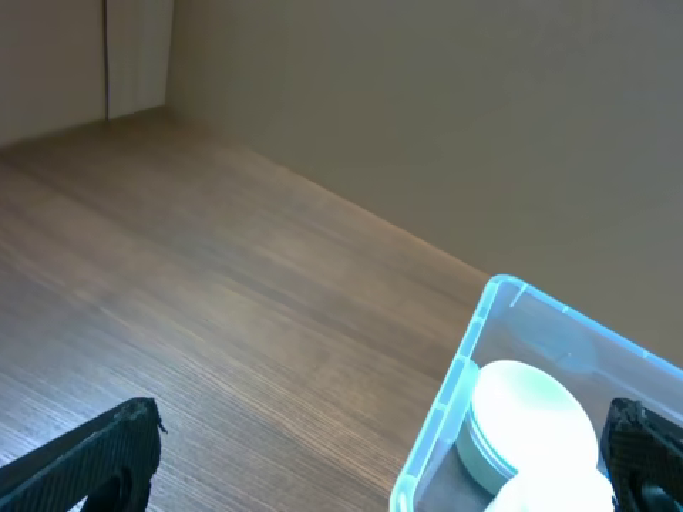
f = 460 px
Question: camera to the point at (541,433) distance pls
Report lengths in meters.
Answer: It's 0.373 m away.

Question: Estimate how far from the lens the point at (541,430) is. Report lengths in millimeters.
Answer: It's about 375 mm away.

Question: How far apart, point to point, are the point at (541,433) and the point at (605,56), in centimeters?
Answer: They're about 39.9 cm apart.

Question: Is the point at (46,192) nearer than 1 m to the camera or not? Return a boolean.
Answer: True

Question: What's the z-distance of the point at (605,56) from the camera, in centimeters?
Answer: 47.5 cm or so.

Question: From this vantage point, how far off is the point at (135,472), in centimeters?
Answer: Somewhere near 9.0 cm.

